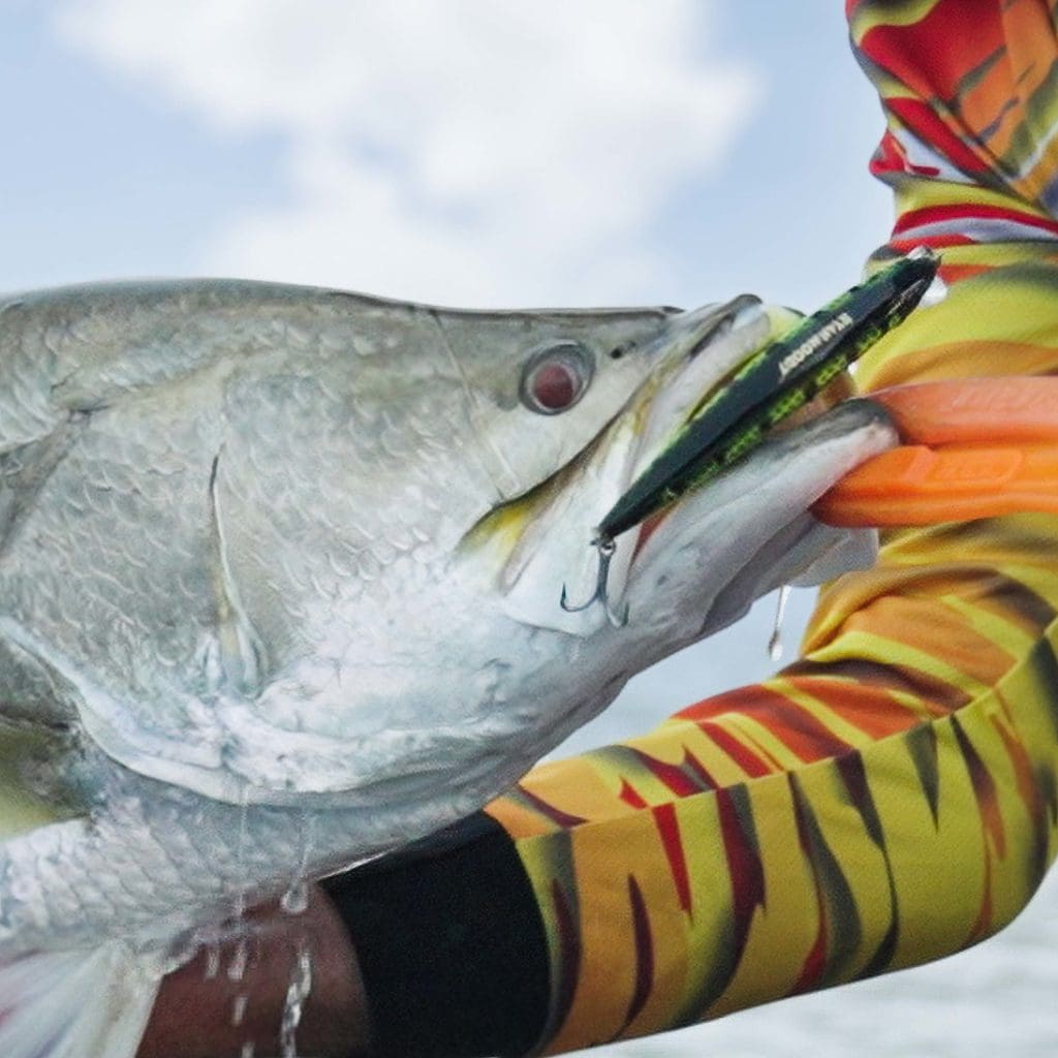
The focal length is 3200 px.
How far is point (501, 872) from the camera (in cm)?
115.0
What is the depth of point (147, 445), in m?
0.931
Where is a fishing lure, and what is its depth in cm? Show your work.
Pixel: (767, 396)
Edges: (561, 599), (932, 253)
Size in pixels = √((932 − 561)² + (599 − 253)²) = 507 px
Actual size ≈ 14.0 cm
Distance from the camera = focal length × actual size / size in pixels = 3200 × 14.0 / 507 = 88.4 cm
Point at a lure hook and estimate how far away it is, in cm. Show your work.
Pixel: (600, 585)
Edges: (602, 535), (610, 622)
Size in pixels = √((610 − 602)² + (622 − 535)²) = 87 px
Actual size ≈ 2.4 cm
Distance from the camera = focal length × actual size / size in pixels = 3200 × 2.4 / 87 = 88.3 cm
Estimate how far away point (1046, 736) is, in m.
1.288
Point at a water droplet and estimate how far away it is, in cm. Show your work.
Pixel: (779, 624)
Edges: (773, 660), (785, 584)
Size in pixels = √((785 − 773)² + (660 − 584)²) = 77 px
Actual size ≈ 2.4 cm
Distance from the camera = focal length × actual size / size in pixels = 3200 × 2.4 / 77 = 99.7 cm
